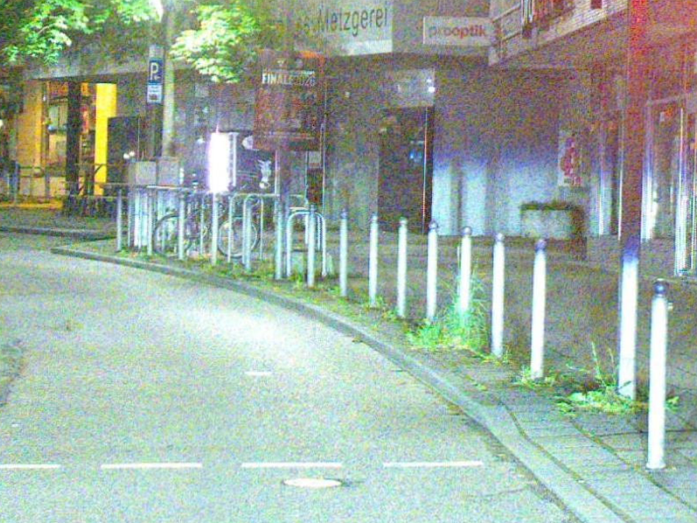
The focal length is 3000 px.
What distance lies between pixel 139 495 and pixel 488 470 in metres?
1.98

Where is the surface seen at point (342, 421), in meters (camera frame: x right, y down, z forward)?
(-0.04, 0.93, 17.64)

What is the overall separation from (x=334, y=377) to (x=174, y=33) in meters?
35.2

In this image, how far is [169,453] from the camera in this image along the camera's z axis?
15.6 meters

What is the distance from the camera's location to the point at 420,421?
1756 cm

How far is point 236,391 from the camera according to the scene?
19.8 m

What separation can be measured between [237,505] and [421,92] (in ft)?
139

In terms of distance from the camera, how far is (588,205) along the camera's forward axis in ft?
173

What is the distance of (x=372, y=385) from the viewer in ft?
65.9

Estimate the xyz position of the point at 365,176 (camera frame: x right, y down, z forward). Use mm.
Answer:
(346, -1632, 57865)

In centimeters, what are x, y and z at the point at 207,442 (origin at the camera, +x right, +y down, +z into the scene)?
(-76, 97, 1615)

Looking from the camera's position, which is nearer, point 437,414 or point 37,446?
point 37,446

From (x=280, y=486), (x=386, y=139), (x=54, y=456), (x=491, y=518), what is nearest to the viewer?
(x=491, y=518)

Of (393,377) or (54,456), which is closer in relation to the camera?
(54,456)

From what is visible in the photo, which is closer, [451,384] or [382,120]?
[451,384]

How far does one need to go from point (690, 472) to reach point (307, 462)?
81.6 inches

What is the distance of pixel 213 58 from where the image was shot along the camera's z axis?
62721 mm

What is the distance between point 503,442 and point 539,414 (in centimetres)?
87

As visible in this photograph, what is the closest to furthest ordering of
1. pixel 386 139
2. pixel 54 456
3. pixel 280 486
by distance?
pixel 280 486 → pixel 54 456 → pixel 386 139

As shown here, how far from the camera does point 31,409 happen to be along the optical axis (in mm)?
18366

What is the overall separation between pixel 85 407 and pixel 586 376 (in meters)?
3.48

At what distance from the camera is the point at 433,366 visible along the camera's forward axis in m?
21.4

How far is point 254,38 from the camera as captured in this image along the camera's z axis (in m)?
52.2
